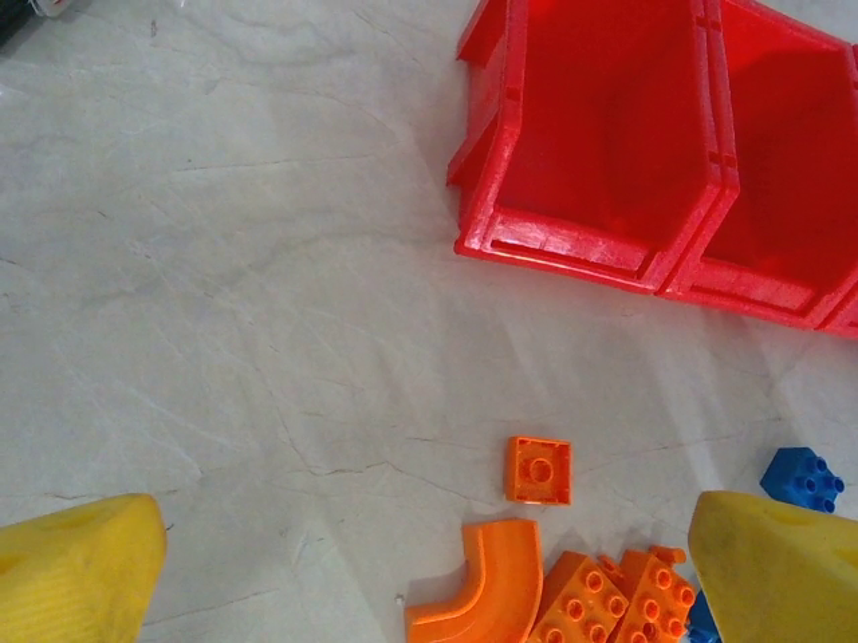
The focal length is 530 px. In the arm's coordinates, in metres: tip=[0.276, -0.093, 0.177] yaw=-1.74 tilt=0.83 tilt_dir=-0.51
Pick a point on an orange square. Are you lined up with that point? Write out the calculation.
Orange square: at (538, 462)
Spot straight below the gripper: (303, 506)
Gap right in the image ≈ 0.115 m
Gap up in the image ≈ 0.020 m
Image right, in the arm's axes = (cos(yaw), sin(yaw)) = (cos(-1.74), sin(-1.74)) = (-0.168, -0.986)
Image up, in the arm's axes = (-sin(yaw), cos(yaw)) = (0.986, -0.168)
Move = gap right × image right + gap up × image up = 0.115 × (-0.168, -0.986) + 0.020 × (0.986, -0.168) = (0.000, -0.117) m
New position = tip + move = (0.276, -0.093) + (0.000, -0.117) = (0.276, -0.210) m
Length of the move = √(0.000² + (-0.117)²) = 0.117 m
Lined up (within 0.02 m)? 0.117 ≥ 0.02, so no
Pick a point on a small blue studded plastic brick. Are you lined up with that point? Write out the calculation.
Small blue studded plastic brick: at (797, 478)
Spot straight below the gripper: (303, 506)
Gap right in the image ≈ 0.281 m
Gap up in the image ≈ 0.011 m
Image right, in the arm's axes = (cos(yaw), sin(yaw)) = (cos(-1.74), sin(-1.74)) = (-0.168, -0.986)
Image up, in the arm's axes = (-sin(yaw), cos(yaw)) = (0.986, -0.168)
Move = gap right × image right + gap up × image up = 0.281 × (-0.168, -0.986) + 0.011 × (0.986, -0.168) = (-0.036, -0.279) m
New position = tip + move = (0.276, -0.093) + (-0.036, -0.279) = (0.240, -0.372) m
Length of the move = √((-0.036)² + (-0.279)²) = 0.281 m
Lined up (within 0.02 m)? 0.281 ≥ 0.02, so no
